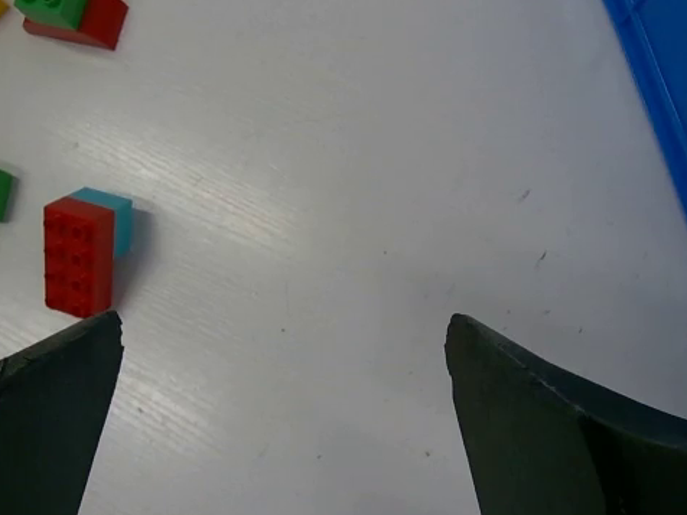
If someone looks at a mirrored copy of this photo, which side, right or left, should they search for the light blue brick seen at (121, 208)?
Answer:
right
Suppose the image is mirrored across its horizontal midline. Is the light blue brick seen at (121, 208) then right or left of centre?
Answer:
left
